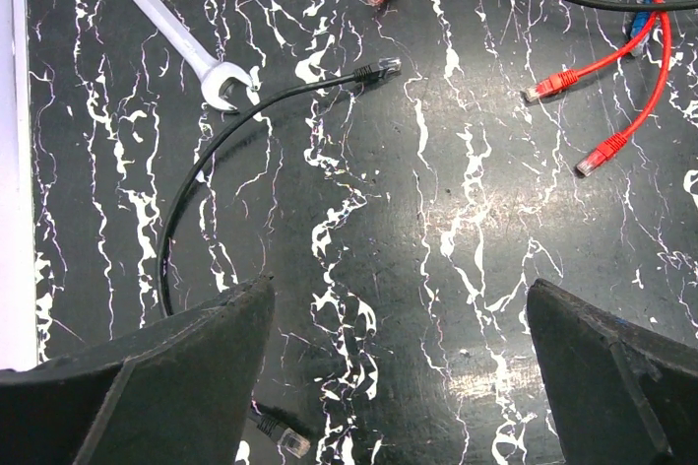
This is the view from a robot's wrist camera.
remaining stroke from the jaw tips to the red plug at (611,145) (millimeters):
197
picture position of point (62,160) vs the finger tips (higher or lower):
higher
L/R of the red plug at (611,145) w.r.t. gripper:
right
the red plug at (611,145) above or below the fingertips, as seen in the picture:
above
